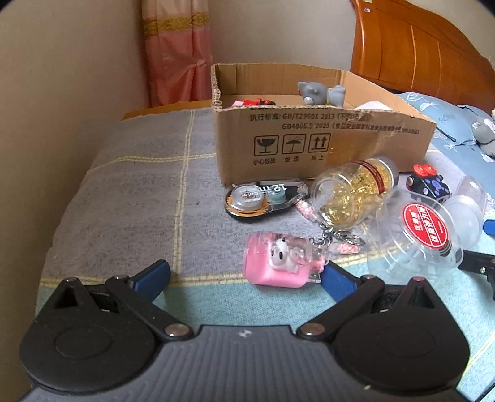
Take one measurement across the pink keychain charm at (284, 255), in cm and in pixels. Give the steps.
True size ≈ 3.0 cm
Edge pixels: (281, 286), (286, 236)
Apparent size = √((286 − 281)² + (286 − 236)²) = 50 px
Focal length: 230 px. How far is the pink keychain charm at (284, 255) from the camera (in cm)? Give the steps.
Distance from the camera = focal length × true size / apparent size = 230 × 3.0 / 50 = 13.8 cm
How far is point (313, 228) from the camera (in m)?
0.179
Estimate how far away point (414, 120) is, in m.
0.179
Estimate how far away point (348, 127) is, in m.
0.180
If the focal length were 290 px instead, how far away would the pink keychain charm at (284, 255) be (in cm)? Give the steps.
Distance from the camera = focal length × true size / apparent size = 290 × 3.0 / 50 = 17.4 cm
